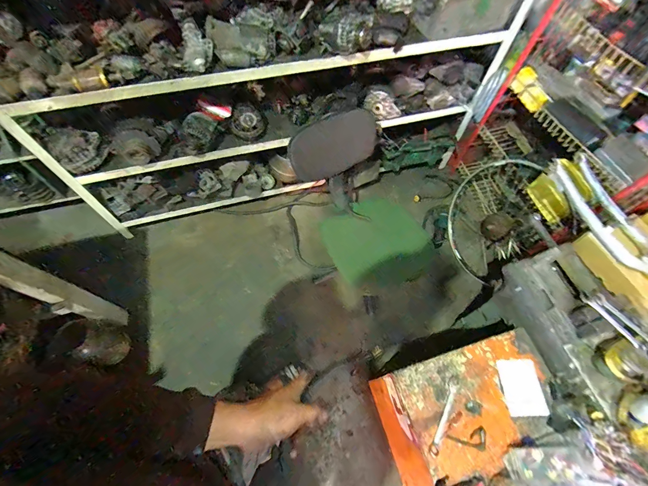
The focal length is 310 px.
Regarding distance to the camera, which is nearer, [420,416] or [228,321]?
[420,416]

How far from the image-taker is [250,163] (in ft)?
4.470

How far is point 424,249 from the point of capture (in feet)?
4.438

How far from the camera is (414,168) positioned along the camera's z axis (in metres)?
1.628

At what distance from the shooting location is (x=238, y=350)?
1193 millimetres

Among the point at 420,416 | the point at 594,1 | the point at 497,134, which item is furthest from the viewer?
the point at 497,134

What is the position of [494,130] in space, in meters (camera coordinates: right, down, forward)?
(0.750, -0.495, 1.352)

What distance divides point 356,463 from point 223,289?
85.3 centimetres

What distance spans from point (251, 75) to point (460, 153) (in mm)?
1066

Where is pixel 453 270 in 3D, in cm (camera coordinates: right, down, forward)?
(58.5, 12.5, 138.8)

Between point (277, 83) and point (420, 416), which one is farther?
point (277, 83)

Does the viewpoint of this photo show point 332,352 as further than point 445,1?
Yes

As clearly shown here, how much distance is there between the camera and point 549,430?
772 millimetres

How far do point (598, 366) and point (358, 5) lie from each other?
127.4cm

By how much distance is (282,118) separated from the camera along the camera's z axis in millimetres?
1205

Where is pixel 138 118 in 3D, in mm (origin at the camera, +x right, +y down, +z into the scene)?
(-648, -435, 1075)

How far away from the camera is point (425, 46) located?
3.470 feet

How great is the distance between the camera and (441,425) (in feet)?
2.592

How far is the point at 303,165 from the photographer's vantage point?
4.560ft

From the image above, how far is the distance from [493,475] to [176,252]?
4.593 feet

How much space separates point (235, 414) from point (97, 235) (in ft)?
4.625

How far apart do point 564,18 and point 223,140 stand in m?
1.170

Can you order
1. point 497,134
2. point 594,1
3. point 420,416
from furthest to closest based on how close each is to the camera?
point 497,134 > point 594,1 > point 420,416
